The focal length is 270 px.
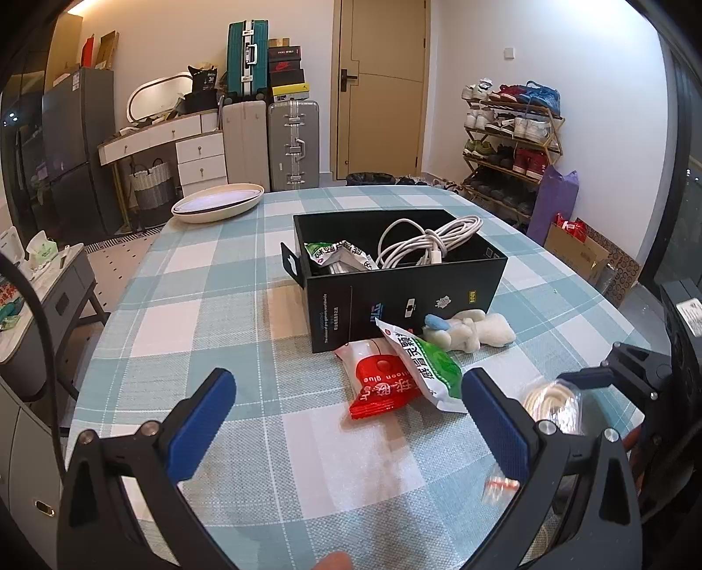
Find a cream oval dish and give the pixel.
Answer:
(219, 202)

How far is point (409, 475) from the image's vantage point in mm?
136

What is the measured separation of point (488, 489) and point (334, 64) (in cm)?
255.6

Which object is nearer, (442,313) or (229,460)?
(229,460)

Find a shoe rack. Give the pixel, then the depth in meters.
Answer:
(509,145), 1.341 meters

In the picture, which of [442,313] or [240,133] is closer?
[442,313]

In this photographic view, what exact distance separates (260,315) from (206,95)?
1.877 m

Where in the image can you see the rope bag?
[553,405]

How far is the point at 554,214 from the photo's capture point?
1049 millimetres

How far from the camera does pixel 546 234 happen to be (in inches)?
43.32

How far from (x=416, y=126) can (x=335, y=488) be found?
9.121 ft

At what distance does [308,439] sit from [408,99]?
8.904 ft

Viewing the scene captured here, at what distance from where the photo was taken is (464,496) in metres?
0.121

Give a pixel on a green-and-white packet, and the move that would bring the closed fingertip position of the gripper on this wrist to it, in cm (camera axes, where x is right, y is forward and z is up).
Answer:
(428, 368), offset (5.1, 3.4, -1.5)

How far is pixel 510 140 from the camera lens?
131.1 cm

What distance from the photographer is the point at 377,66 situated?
1.747m

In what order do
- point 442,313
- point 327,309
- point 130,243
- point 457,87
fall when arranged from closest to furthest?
point 327,309
point 442,313
point 130,243
point 457,87

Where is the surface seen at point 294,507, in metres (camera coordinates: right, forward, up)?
(-0.032, 0.117, -0.126)

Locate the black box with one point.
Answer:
[395,307]

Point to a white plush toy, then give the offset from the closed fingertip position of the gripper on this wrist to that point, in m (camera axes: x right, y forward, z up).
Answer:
(475, 333), offset (0.106, 0.076, 0.000)

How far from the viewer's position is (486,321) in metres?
0.221

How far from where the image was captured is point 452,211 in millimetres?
521

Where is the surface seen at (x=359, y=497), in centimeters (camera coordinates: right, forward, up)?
(0.5, 12.5, -12.1)
